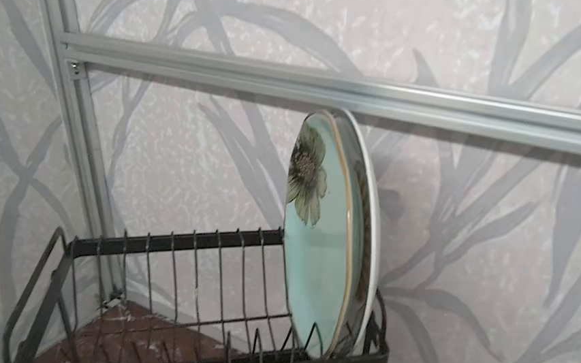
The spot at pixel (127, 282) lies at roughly 33.6 in from the camera.
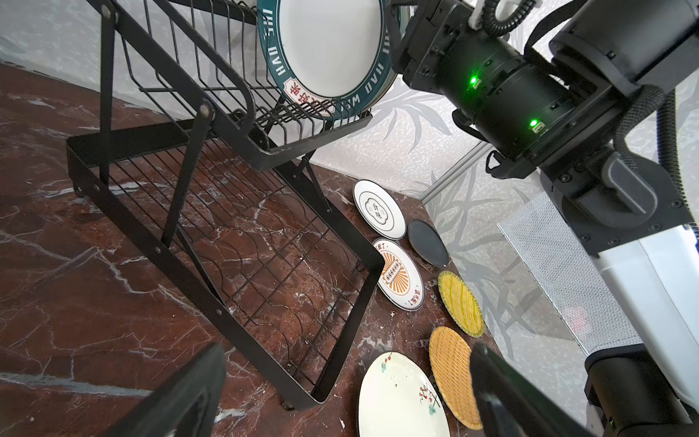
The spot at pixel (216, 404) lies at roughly 3.5 in from the camera.
